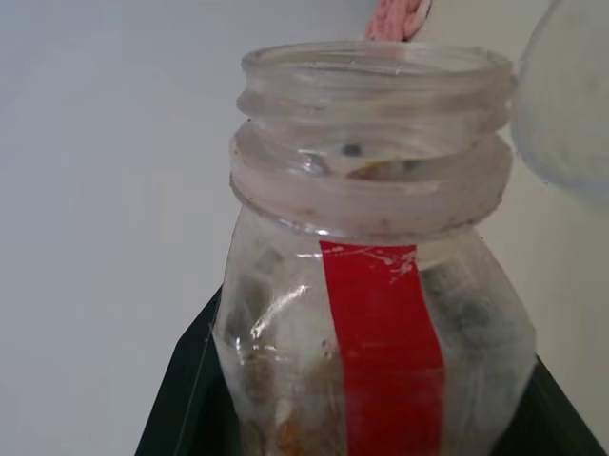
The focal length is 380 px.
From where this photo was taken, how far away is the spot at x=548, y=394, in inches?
It's roughly 2.7 in from the lens.
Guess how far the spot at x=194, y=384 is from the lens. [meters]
That's 0.061 m.
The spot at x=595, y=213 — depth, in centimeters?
It's about 23.9 cm away.
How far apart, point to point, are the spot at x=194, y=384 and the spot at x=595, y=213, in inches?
Roughly 10.8 in in a straight line.
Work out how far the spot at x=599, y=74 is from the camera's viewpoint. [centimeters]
The spot at x=599, y=74 sits about 26.0 cm away.
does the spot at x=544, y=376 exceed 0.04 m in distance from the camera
yes
